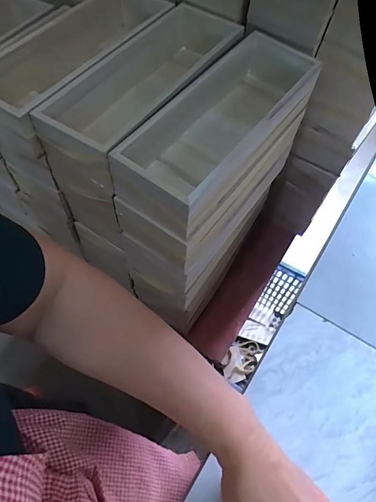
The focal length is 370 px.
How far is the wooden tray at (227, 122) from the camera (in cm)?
43.9
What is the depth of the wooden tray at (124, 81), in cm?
46.6
